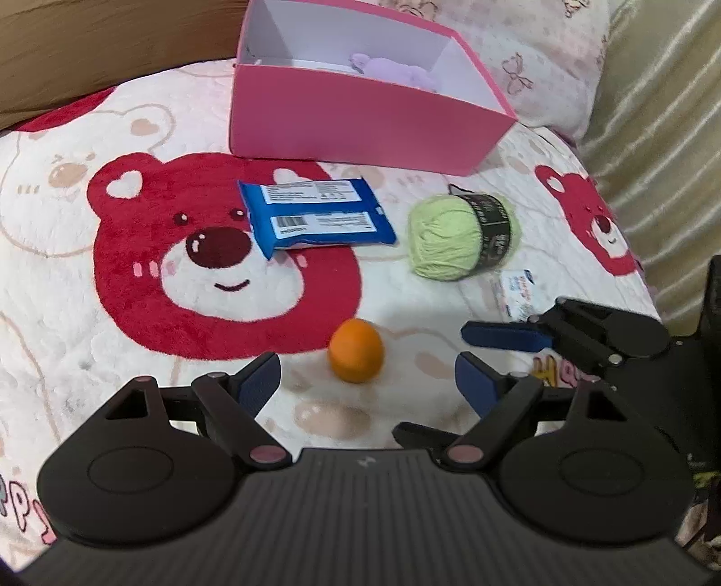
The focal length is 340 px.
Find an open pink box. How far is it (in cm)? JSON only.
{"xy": [360, 116], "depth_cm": 27.9}
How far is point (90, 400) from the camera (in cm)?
16.4
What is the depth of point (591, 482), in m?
0.042
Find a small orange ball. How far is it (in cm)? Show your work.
Position in the image: (355, 350)
Endpoints: (355, 318), (355, 384)
Span in pixels = 384 - 318 = 66 px
Real span ≈ 4.7 cm
Depth = focal length * real span / span in pixels = 340 * 4.7 / 66 = 24.2 cm
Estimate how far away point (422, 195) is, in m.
0.355
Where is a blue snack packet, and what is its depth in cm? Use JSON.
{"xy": [316, 216], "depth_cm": 27.6}
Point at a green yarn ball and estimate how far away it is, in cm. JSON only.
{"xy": [450, 240], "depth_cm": 25.9}
